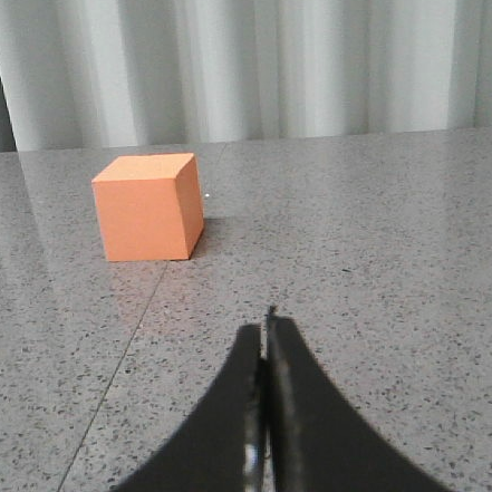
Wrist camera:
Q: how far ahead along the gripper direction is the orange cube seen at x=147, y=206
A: 258 mm.
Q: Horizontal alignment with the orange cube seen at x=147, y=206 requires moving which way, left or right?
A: Left.
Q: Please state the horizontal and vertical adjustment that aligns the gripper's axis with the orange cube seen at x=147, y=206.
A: 81 mm left; 60 mm down.
